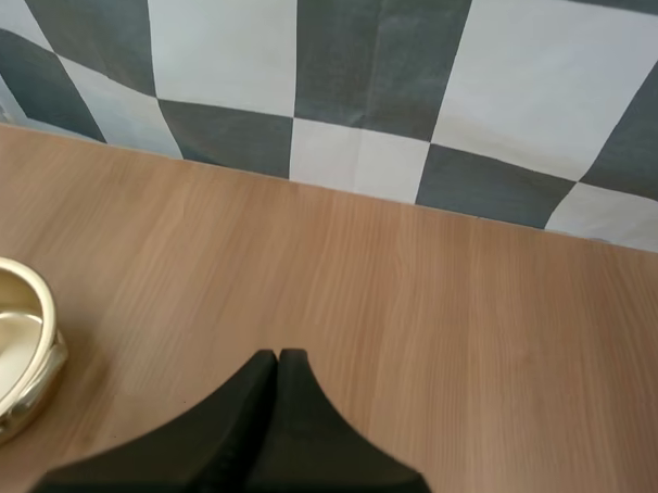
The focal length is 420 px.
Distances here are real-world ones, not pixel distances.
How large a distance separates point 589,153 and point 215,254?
0.401 metres

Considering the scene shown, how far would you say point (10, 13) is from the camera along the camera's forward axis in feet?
1.624

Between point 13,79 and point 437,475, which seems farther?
point 13,79

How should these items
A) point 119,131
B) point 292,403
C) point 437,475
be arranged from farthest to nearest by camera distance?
point 119,131
point 437,475
point 292,403

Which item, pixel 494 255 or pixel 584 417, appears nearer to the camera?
pixel 584 417

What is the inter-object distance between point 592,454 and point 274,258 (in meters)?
0.350

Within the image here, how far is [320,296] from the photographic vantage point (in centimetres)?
43.9

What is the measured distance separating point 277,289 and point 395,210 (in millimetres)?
179

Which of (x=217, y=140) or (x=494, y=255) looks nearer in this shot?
(x=494, y=255)

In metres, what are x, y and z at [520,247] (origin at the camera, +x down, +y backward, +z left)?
(0.001, -0.494, -0.225)

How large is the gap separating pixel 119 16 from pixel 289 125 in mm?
209

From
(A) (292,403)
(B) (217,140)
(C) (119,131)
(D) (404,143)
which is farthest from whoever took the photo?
(C) (119,131)

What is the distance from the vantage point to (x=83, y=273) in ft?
1.430

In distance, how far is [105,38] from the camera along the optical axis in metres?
0.466

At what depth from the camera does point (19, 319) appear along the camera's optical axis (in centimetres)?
39.3

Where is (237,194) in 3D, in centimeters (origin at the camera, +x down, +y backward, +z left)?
(-6.3, -51.4, 11.2)

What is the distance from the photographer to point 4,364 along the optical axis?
36.9cm

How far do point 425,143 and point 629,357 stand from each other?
30.3 cm

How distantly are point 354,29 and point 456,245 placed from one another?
10.09 inches

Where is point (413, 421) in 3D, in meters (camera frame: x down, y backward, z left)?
(0.156, -0.371, -0.075)

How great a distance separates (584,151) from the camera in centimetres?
42.1

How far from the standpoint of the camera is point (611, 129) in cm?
39.8

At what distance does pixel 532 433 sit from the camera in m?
0.371
